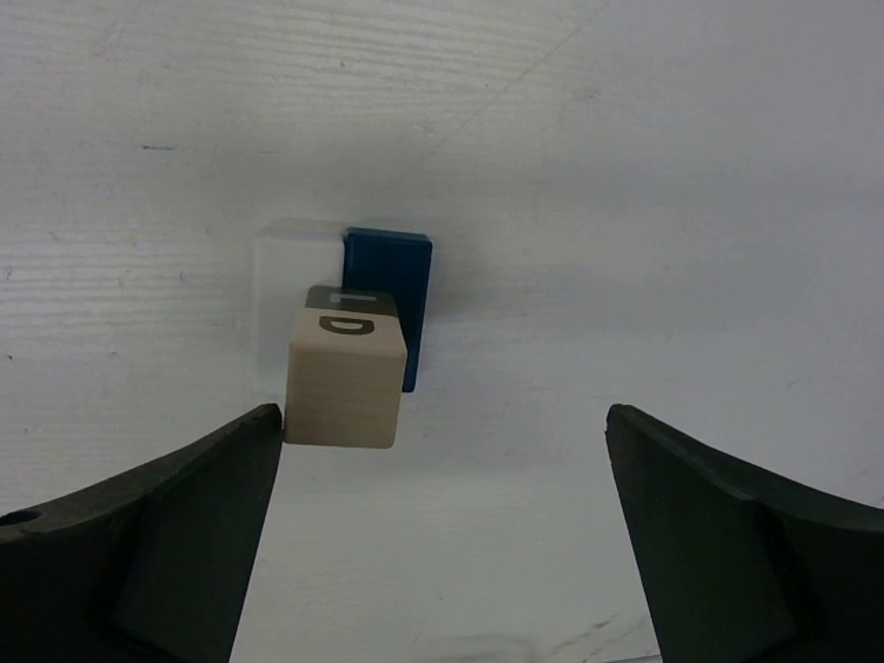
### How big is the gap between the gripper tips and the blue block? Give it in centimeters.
6.2cm.

